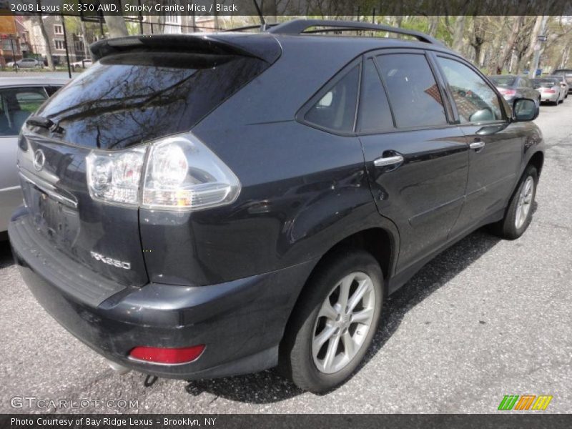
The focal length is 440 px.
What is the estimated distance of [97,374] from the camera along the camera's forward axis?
2385 mm

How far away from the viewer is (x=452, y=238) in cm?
319

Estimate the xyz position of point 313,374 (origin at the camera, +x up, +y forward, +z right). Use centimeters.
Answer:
(-78, 214, 14)

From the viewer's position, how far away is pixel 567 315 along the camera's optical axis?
9.93ft

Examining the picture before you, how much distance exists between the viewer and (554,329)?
9.42ft

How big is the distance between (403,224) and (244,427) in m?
1.35

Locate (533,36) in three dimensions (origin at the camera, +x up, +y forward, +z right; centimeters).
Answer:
(1381, 3378, 1918)

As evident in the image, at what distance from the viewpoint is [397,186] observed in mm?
2346

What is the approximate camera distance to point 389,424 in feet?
6.93

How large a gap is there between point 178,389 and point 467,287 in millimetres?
2298

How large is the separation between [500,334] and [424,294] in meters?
0.61

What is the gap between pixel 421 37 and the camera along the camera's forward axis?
314cm

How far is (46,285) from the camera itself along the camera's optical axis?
195cm

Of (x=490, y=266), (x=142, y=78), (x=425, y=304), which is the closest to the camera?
(x=142, y=78)

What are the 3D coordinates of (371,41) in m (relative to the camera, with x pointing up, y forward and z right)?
(0.97, 2.44, 0.48)

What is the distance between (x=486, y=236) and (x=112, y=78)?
3.84m

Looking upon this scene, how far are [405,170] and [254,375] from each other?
4.60 feet

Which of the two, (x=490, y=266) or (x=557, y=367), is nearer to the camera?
(x=557, y=367)

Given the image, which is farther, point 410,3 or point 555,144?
point 410,3

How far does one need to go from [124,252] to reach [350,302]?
1187mm

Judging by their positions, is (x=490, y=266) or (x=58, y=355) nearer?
(x=58, y=355)

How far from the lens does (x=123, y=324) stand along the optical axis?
1.65 metres

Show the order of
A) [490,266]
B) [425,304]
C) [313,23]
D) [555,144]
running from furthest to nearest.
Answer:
[555,144] > [490,266] > [425,304] > [313,23]
